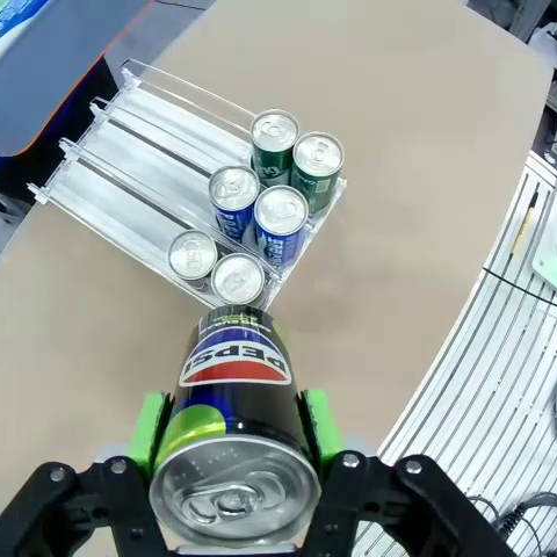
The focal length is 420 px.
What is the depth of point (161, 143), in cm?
57.3
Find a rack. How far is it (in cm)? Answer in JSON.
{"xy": [134, 179], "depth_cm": 56.7}
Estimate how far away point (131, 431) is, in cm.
50.7
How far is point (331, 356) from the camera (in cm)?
50.3
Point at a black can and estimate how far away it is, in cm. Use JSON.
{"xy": [233, 484], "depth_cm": 10.0}
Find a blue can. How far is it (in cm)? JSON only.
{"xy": [280, 211], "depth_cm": 39.6}
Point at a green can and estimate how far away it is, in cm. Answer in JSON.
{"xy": [319, 151], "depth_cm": 40.4}
